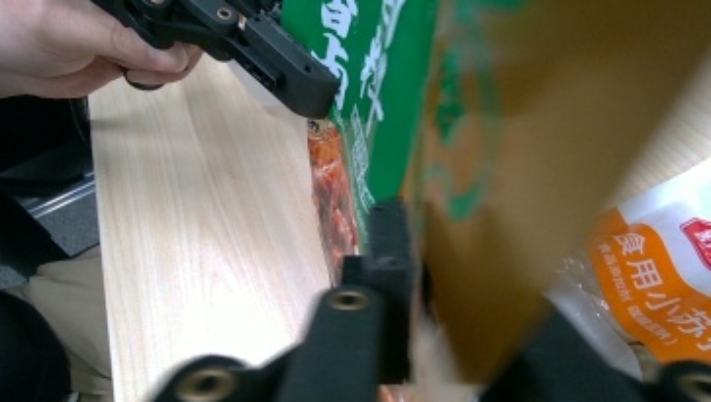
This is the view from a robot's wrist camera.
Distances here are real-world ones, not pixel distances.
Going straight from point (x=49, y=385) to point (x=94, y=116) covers 8.4 in.
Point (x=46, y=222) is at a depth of 48.3 in.
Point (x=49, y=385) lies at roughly 12.4 in from the camera.
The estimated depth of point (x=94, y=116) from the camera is 14.5 in.
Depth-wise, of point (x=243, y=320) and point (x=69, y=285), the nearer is point (x=243, y=320).
